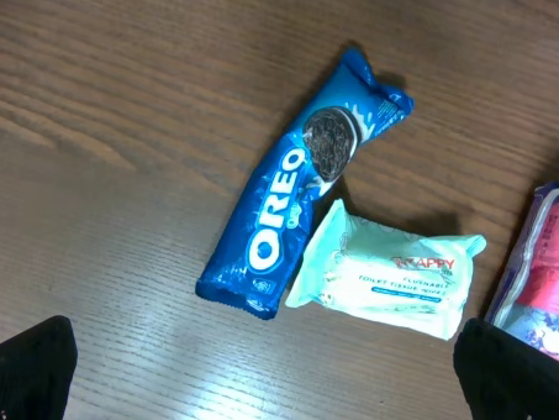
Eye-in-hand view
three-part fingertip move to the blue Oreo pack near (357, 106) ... right by 6.1 centimeters; up by 1.1 centimeters; forward by 19.1 centimeters
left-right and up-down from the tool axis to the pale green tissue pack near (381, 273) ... right by 7.7 centimeters; down by 8.6 centimeters
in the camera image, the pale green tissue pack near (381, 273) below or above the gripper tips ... above
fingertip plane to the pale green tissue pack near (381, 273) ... 14.2 centimeters
